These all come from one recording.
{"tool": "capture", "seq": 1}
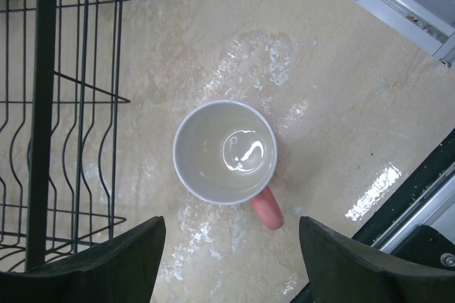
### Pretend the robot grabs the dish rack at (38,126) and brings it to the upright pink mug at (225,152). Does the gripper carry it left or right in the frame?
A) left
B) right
B)

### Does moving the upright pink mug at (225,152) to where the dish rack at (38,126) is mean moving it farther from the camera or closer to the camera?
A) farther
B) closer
B)

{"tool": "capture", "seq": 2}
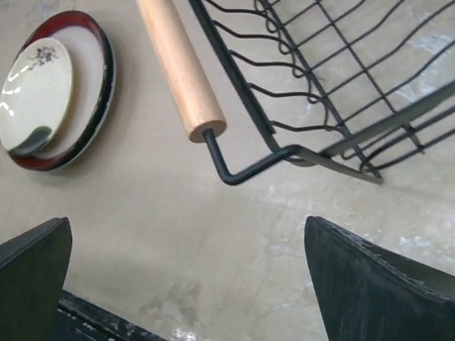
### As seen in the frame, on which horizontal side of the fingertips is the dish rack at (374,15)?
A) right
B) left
A)

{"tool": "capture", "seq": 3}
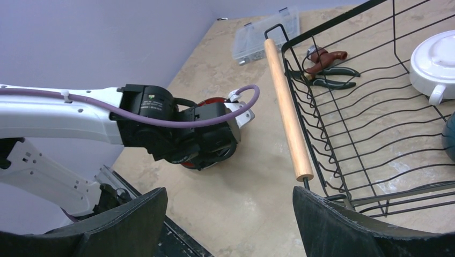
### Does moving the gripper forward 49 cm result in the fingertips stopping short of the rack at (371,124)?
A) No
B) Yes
A)

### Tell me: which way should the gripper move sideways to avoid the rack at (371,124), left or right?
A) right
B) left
B)

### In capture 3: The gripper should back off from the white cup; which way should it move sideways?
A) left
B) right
A)

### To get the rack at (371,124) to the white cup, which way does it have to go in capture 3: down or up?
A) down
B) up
B)

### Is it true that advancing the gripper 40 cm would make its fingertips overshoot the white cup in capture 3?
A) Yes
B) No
A)

